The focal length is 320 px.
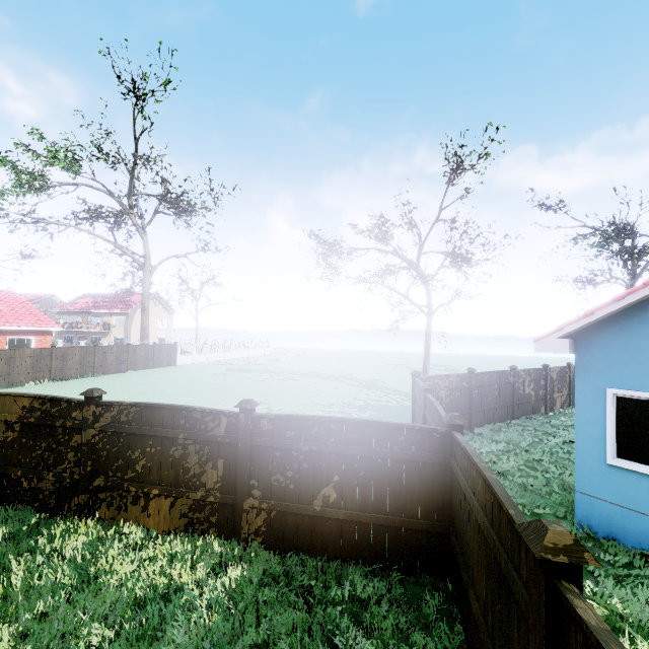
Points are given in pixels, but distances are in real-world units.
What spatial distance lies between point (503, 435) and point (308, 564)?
1027 centimetres

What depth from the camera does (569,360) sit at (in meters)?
71.8

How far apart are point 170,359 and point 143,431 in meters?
31.3

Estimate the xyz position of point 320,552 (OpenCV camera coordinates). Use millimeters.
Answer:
(-57, 3678, 5242)

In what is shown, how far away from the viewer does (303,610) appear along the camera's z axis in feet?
13.7

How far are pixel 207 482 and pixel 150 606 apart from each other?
1796mm

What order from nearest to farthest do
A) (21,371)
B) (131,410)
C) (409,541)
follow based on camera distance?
1. (409,541)
2. (131,410)
3. (21,371)

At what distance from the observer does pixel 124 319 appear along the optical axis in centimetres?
4850

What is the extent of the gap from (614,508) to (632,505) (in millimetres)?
301

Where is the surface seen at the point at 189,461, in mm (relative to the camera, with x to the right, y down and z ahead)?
(-2394, 2430, 5738)

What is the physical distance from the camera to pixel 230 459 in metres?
5.59

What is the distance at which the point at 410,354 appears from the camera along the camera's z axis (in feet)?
256

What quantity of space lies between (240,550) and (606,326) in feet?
25.4

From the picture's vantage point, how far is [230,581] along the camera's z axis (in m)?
4.75

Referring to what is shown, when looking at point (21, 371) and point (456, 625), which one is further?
point (21, 371)

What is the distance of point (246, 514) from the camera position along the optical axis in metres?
5.42

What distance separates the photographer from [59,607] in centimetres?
429

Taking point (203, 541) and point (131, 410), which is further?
point (131, 410)

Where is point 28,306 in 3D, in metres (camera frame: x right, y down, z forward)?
(-26.25, -1.58, 28.81)

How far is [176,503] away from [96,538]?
1370 mm

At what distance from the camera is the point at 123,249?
4100cm

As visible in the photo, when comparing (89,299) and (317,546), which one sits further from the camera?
(89,299)

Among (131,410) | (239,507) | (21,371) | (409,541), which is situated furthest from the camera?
(21,371)
